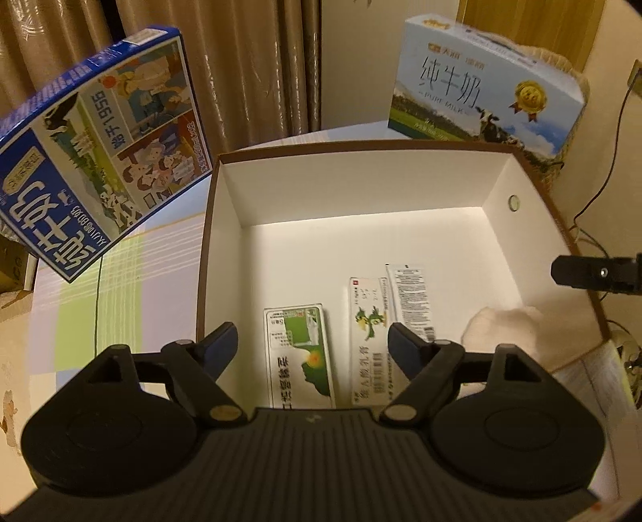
Checking: how far is the point at <237, 41> from my camera right now? I need it in mm. Just the number. 989
What depth does the camera see the box seen at <534, 189> at? I need it in mm. Just the number. 263
Out of the point at <98, 105> and the point at <257, 258>, which is closer in? point at <98, 105>
Can you measure the box seen at <534, 189> to the point at <448, 200>? I need it in mm. Just the number. 122
